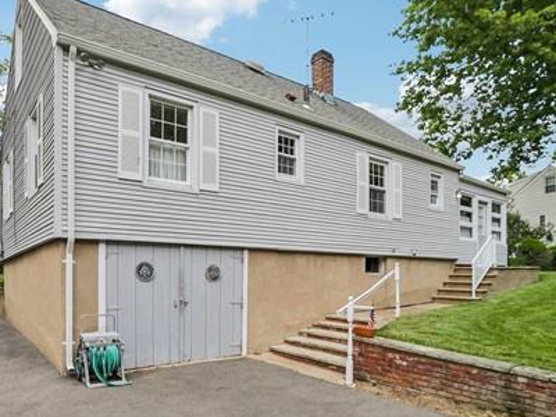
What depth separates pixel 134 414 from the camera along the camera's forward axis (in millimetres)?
4781

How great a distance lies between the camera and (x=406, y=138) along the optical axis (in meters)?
14.6

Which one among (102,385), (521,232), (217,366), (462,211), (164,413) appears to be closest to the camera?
(164,413)

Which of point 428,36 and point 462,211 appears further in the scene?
point 428,36

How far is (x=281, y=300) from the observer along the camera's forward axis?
8.89m

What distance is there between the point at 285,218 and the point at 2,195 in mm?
10997

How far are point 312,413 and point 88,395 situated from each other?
3.07 meters

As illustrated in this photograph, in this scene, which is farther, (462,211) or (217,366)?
(462,211)

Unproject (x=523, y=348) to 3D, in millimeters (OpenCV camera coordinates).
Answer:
(3428, 1959, 5516)

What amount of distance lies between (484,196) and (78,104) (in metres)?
14.1

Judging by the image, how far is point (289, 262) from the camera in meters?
9.19

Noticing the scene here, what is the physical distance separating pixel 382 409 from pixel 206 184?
496 cm

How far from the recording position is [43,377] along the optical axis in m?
6.15

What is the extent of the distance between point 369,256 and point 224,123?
5.39 m

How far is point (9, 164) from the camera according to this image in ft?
40.8

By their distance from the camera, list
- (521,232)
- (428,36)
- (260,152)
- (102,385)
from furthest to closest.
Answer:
1. (521,232)
2. (428,36)
3. (260,152)
4. (102,385)

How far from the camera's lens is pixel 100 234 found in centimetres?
659

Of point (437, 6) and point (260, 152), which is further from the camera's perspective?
point (437, 6)

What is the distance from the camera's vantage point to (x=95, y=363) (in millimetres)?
5929

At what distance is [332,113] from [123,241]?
7175 millimetres

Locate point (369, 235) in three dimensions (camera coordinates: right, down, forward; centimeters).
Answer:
(246, 76, 1092)

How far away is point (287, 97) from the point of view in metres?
10.6

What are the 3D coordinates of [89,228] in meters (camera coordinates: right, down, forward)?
(-3.00, 0.34, 6.50)
